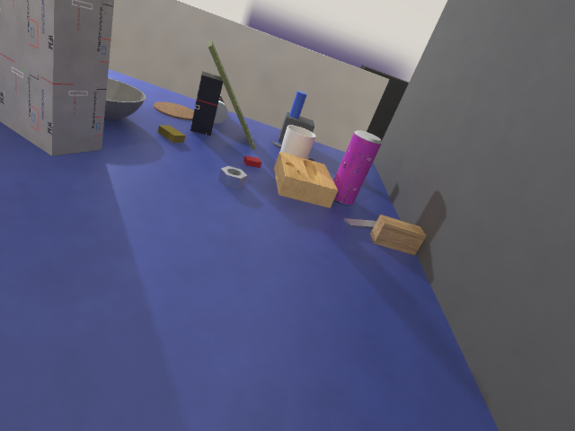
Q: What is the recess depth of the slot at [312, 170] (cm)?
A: 1.2 cm.
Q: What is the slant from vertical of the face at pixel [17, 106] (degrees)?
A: 0°.
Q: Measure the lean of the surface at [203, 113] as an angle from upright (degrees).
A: 0°.
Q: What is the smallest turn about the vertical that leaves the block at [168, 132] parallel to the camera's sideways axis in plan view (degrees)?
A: 37°.
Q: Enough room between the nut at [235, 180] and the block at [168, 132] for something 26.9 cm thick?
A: No.
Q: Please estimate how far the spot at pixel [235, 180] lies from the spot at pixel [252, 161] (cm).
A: 12.1 cm.
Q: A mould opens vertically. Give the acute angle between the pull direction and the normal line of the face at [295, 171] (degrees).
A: 1°.
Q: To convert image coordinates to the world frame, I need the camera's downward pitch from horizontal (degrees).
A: 27°.
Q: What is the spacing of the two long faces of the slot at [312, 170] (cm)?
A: 2.5 cm.
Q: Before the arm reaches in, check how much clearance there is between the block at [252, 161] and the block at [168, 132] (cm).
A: 11.8 cm.
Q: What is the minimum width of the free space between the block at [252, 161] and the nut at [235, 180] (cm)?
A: 7.7 cm.
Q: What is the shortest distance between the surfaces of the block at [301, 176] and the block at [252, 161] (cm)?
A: 3.0 cm.
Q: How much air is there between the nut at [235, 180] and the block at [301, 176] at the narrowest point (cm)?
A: 6.2 cm.
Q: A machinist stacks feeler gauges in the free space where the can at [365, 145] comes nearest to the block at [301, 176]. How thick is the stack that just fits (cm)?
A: 0.6 cm.
